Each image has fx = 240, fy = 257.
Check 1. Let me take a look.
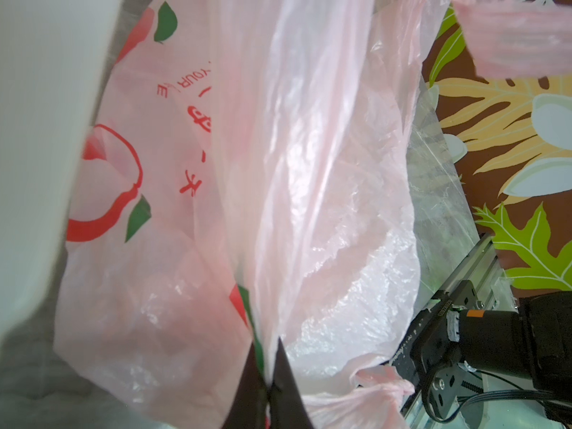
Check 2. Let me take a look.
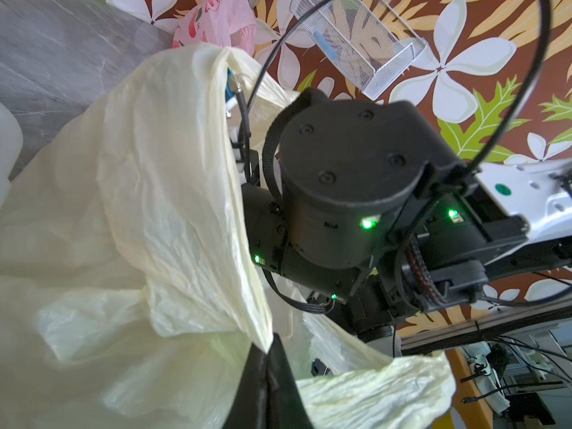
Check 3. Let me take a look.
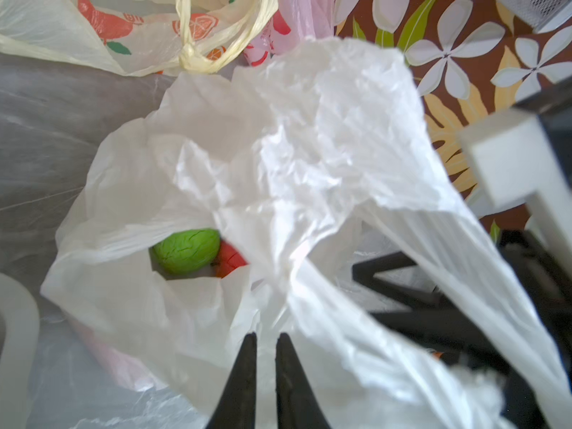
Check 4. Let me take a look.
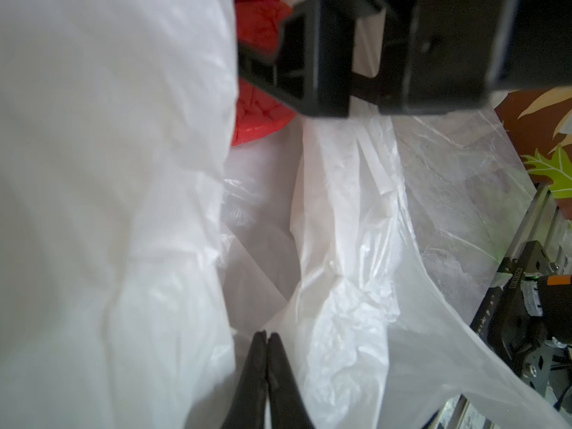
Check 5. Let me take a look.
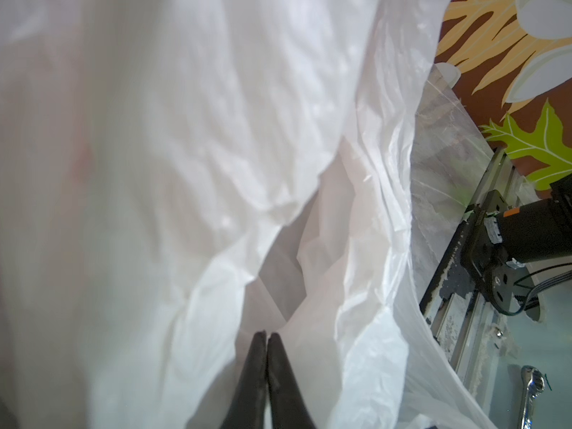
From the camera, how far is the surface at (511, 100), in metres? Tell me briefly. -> The camera is 0.511 m from the surface at (511, 100).
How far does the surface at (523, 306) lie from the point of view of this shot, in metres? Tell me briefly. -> Roughly 0.309 m.
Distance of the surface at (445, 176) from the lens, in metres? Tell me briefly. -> 0.349 m.
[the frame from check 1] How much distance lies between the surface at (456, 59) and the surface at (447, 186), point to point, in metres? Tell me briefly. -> ~0.268 m
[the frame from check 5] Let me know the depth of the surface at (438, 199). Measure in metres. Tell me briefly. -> It's roughly 0.315 m from the lens.
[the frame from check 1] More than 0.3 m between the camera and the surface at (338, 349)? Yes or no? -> No.
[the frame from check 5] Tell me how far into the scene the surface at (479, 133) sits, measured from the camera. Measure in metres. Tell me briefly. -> It's about 0.502 m away.
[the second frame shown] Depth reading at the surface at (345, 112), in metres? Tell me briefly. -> The depth is 0.108 m.
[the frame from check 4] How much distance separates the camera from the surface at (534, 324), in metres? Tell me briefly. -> I'd estimate 0.263 m.
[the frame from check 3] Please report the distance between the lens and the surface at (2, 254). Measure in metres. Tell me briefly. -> Its depth is about 0.197 m.
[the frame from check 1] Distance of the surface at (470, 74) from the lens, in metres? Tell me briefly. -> It's 0.513 m away.
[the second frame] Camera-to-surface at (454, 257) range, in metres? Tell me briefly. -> It's about 0.148 m away.
